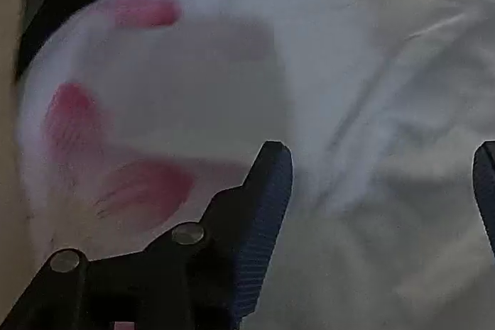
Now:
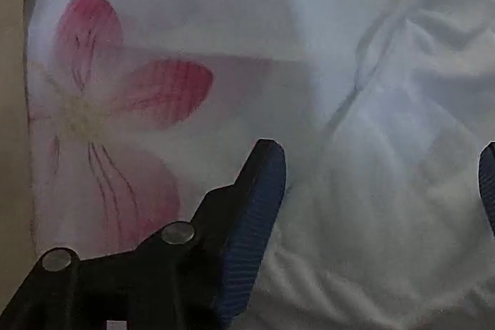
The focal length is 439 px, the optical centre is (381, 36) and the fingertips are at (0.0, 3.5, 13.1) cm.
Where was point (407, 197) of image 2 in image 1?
[372, 295]
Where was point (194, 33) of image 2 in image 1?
[172, 131]
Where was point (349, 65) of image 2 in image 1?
[319, 167]
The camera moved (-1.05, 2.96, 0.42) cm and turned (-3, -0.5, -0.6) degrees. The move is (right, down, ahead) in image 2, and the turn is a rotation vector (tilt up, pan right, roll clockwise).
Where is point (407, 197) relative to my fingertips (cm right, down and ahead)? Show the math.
Match in image 1: (372, 295)
Lens distortion: too large to triangulate
Estimated depth ~ 12.3 cm
Right of the camera ~ 0.8 cm
Down from the camera ~ 4.7 cm
Offset = (right, down, depth) - fingertips = (0.8, 4.7, 12.3) - (0.0, 3.5, 13.1) = (0.8, 1.2, -0.8) cm
Between the fingers? maybe
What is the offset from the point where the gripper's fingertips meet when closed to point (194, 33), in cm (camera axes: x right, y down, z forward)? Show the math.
Match in image 1: (172, 131)
Lens distortion: too large to triangulate
Estimated depth ~ 15.0 cm
Right of the camera ~ -6.8 cm
Down from the camera ~ -0.1 cm
Offset = (right, down, depth) - fingertips = (-6.8, -0.1, 15.0) - (0.0, 3.5, 13.1) = (-6.8, -3.6, 1.9) cm
Between the fingers? no
